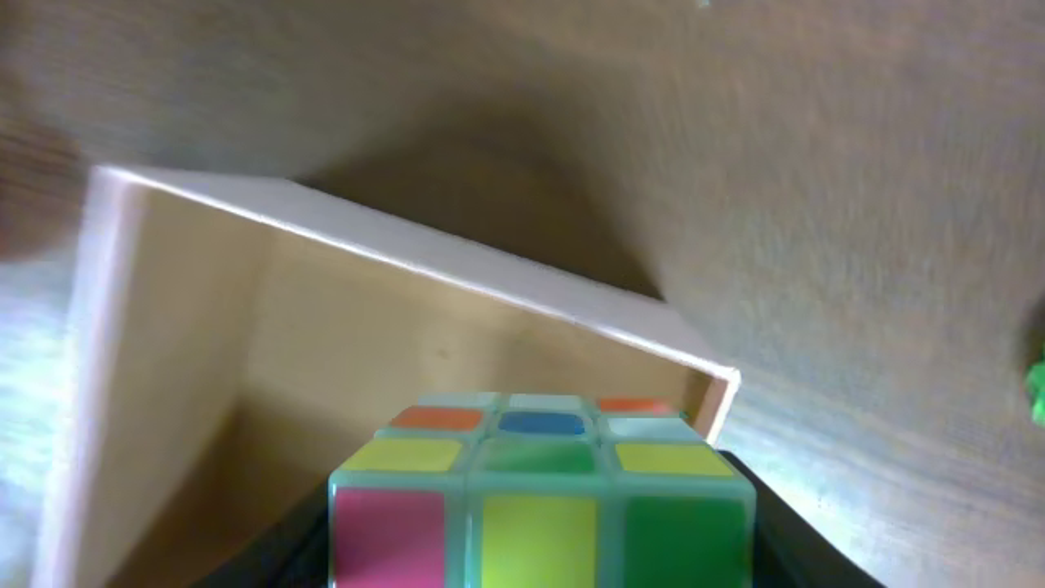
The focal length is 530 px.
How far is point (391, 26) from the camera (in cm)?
23.3
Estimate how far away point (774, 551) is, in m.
0.062
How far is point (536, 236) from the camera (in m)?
0.242
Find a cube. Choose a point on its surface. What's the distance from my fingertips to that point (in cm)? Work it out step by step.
Where the fingertips would meet: at (516, 486), depth: about 9.5 cm
Cube: at (539, 492), depth: about 6.6 cm
Ahead = object depth - fingertip depth = 6.6 - 9.5 = -2.9 cm
Right of the fingertips: about 0.3 cm
Down from the fingertips: about -1.0 cm
Total distance = sqrt(ahead^2 + right^2 + down^2) = sqrt((-2.9)^2 + 0.3^2 + (-1.0)^2) = 3.1 cm
